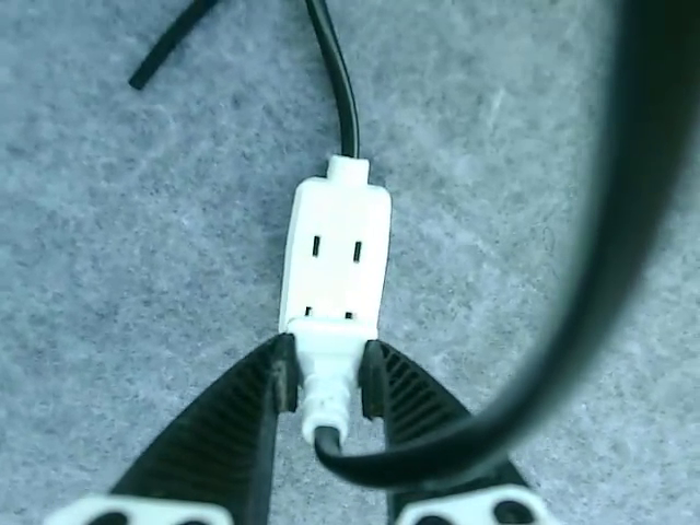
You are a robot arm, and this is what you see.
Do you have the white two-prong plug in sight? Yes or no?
Yes
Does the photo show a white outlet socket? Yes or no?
Yes
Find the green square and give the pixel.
Not in frame
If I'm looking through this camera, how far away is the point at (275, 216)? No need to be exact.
Around 16 centimetres
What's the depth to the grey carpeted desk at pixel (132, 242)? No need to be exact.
Around 16 centimetres
